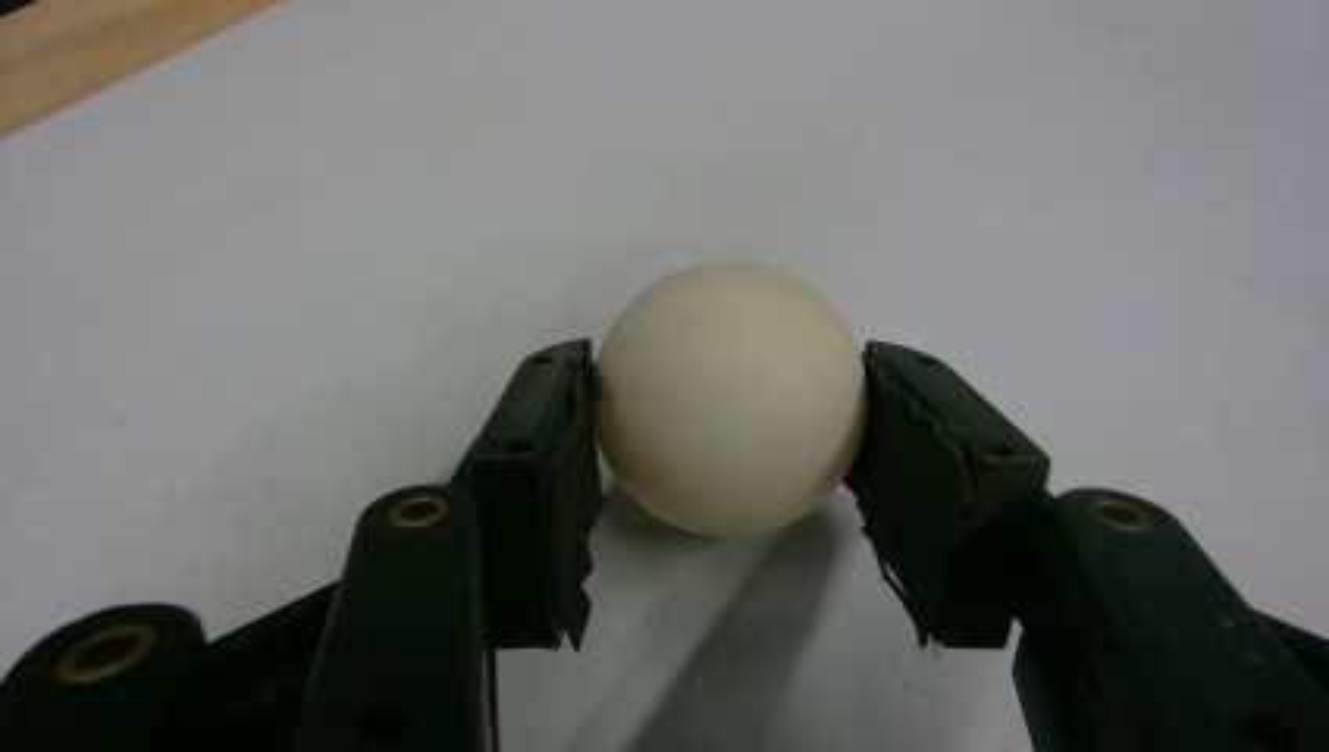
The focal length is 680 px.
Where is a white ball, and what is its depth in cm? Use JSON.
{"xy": [731, 408], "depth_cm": 7.5}
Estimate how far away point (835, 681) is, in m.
0.10
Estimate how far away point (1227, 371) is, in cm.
13.1
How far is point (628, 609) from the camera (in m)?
0.10
